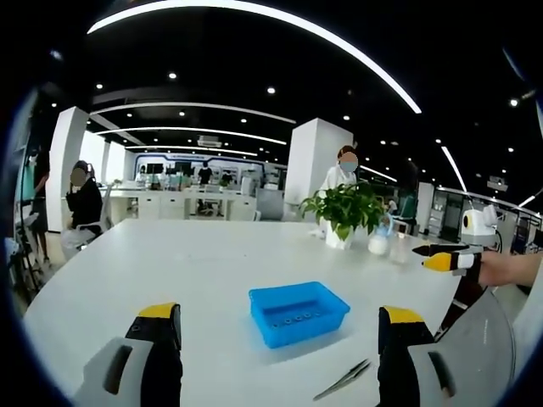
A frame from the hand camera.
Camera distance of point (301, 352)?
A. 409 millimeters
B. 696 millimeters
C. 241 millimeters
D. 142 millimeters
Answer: C
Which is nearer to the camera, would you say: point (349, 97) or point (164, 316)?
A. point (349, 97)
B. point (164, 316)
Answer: B
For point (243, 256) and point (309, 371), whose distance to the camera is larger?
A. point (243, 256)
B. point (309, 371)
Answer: A
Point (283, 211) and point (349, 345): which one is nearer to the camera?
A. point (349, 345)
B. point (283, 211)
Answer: A
